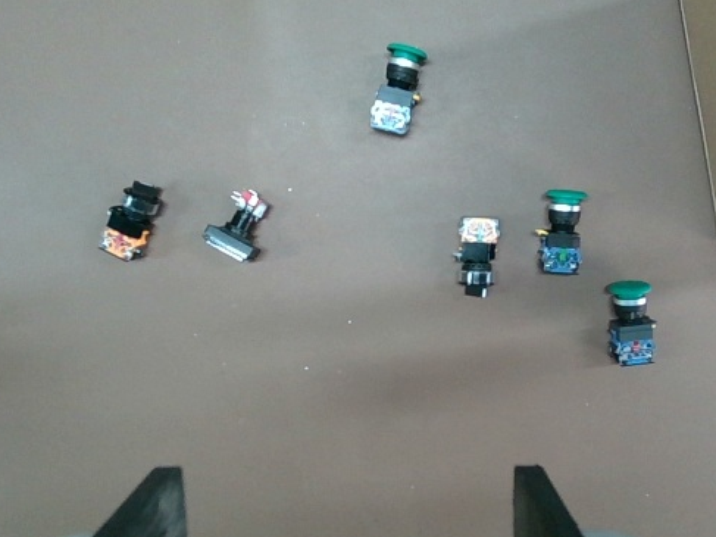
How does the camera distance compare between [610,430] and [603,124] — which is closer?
[603,124]

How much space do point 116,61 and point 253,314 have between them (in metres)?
0.284

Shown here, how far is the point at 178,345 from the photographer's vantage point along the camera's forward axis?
0.604m

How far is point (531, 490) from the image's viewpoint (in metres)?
0.131

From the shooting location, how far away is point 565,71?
1.737 ft

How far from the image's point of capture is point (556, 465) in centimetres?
57.8

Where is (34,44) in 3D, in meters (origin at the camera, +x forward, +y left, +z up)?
(0.580, 0.321, 0.222)

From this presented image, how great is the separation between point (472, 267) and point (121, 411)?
40.5 cm

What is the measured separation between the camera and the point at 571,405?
0.569m

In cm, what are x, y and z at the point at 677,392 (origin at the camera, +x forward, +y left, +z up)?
(55.5, -32.3, -12.5)

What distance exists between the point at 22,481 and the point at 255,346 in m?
0.315

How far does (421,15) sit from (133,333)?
0.433 metres

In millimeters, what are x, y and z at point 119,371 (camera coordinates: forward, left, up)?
(615, 254, -110)

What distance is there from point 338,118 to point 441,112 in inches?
3.92

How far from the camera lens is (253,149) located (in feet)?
1.870

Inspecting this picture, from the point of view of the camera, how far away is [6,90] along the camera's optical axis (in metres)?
0.589

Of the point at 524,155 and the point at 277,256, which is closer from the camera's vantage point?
the point at 524,155

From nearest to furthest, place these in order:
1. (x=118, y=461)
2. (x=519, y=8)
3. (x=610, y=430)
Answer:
(x=519, y=8) → (x=610, y=430) → (x=118, y=461)

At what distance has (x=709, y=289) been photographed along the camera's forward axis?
0.540 metres

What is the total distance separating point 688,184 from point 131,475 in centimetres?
65.3

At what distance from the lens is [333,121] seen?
0.558 metres

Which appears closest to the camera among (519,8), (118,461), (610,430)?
(519,8)

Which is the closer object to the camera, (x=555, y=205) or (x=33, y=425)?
(x=555, y=205)
